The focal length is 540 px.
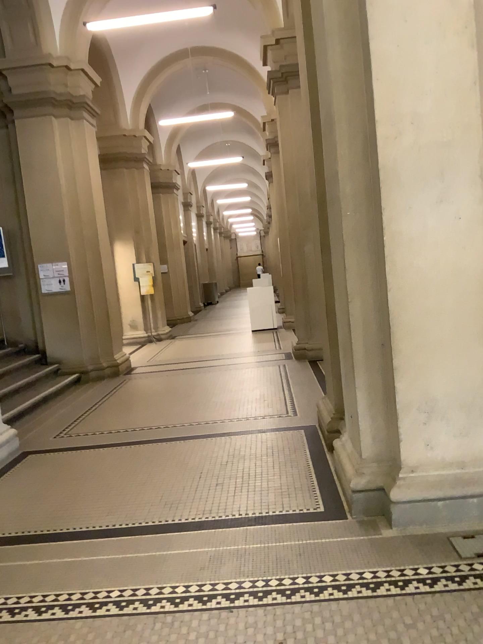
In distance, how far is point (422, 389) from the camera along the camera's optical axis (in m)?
2.87

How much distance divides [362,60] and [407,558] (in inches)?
98.6

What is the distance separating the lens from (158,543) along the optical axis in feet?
9.67

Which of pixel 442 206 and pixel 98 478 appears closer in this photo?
pixel 442 206

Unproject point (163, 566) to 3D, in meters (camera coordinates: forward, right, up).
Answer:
(2.71, -0.40, -1.24)

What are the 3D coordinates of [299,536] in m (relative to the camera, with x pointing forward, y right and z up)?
(2.88, 0.31, -1.16)

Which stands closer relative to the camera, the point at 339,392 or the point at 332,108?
the point at 332,108

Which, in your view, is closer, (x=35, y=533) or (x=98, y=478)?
(x=35, y=533)

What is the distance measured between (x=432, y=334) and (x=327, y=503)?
1.21 metres

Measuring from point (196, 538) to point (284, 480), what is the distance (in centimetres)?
87

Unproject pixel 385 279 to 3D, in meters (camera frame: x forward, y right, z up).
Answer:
(2.90, 0.77, 0.22)

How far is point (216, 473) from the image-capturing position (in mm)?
3896

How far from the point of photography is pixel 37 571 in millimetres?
2789

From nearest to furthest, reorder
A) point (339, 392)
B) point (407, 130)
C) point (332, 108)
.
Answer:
point (407, 130), point (332, 108), point (339, 392)

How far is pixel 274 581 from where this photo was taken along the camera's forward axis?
2.48m

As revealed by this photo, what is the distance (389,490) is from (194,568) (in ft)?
3.64

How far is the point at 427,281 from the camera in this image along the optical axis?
281 centimetres

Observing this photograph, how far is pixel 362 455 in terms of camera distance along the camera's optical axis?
10.1ft

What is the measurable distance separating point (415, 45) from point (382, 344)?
154 centimetres

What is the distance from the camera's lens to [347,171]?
2.97m

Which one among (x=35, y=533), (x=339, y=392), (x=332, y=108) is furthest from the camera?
(x=339, y=392)

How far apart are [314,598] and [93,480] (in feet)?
7.26

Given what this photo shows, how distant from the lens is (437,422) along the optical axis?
9.45 feet
